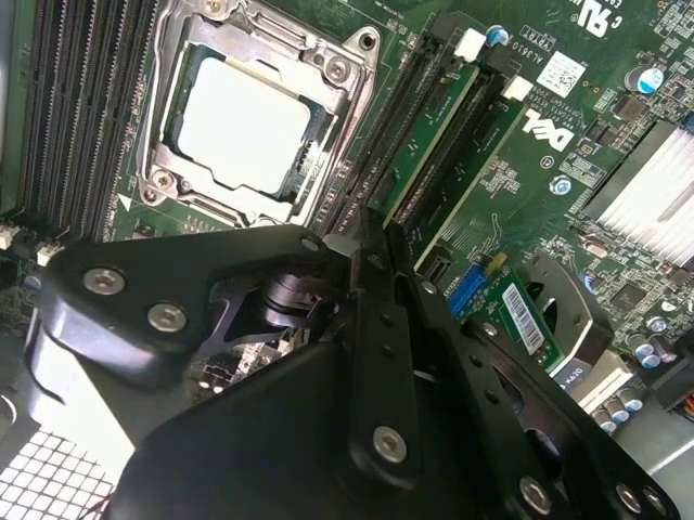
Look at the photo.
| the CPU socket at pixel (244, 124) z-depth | 0.16 meters |
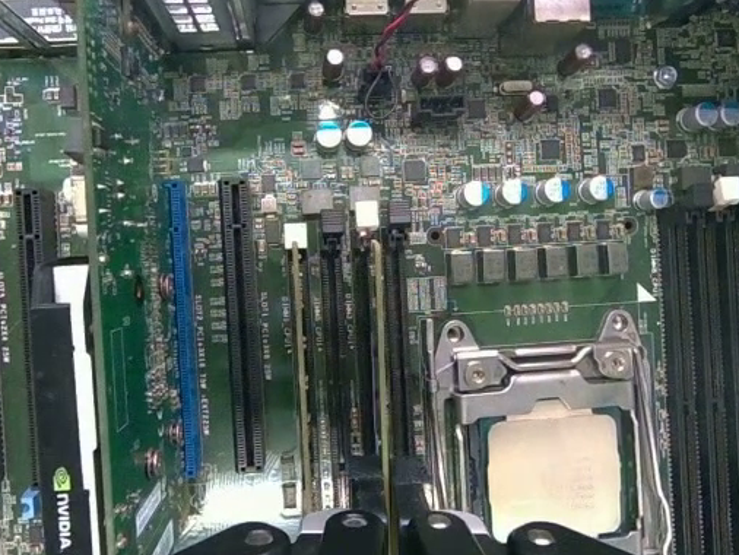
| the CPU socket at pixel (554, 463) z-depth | 0.19 meters |
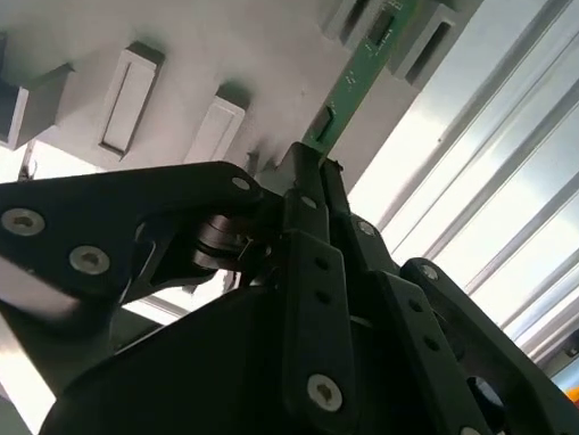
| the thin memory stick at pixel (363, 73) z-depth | 0.16 meters |
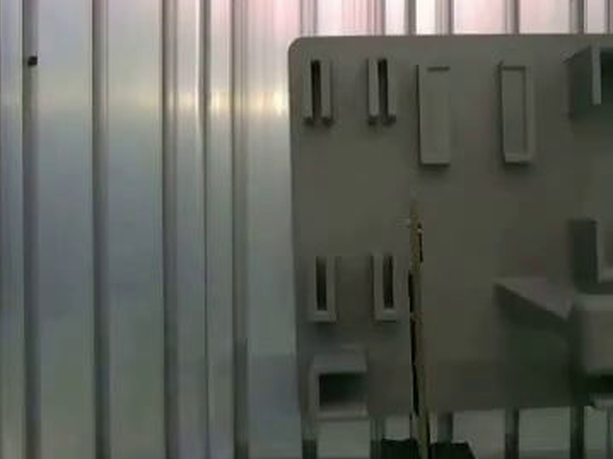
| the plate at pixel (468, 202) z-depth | 0.38 meters |
